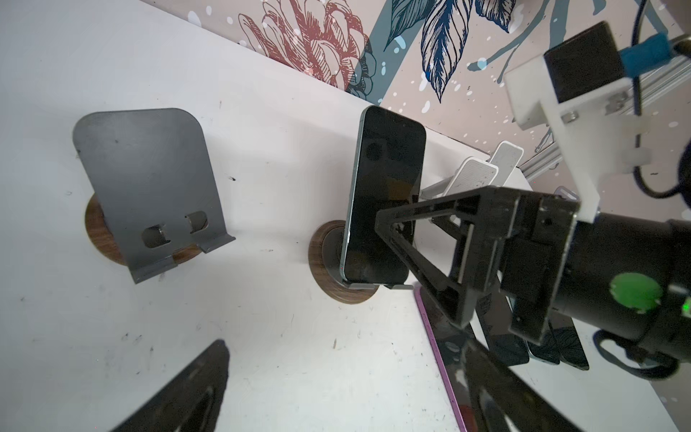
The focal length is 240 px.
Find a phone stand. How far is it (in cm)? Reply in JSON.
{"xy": [327, 239], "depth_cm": 27.5}
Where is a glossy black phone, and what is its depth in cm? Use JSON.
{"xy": [389, 153], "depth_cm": 22.0}
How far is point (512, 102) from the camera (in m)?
0.144
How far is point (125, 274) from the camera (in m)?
0.184
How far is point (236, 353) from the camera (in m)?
0.192
